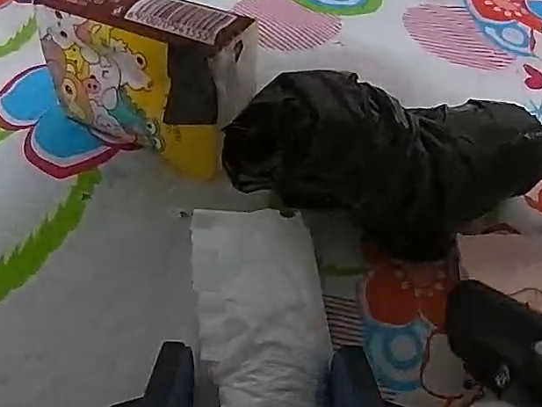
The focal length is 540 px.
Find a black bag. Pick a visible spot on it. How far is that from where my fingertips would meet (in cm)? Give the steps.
Where the fingertips would meet: pixel (255, 361), depth ≈ 13.1 cm
Black bag: pixel (321, 139), depth ≈ 12.8 cm
Forward = object depth - fingertip depth = 12.8 - 13.1 = -0.3 cm
Right of the fingertips ≈ 1.6 cm
Down from the fingertips ≈ -5.4 cm
Distance = √(forward² + right² + down²) = √((-0.3)² + 1.6² + (-5.4)²) = 5.6 cm
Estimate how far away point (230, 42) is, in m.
0.141
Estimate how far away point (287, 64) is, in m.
0.218
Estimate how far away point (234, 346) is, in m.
0.106
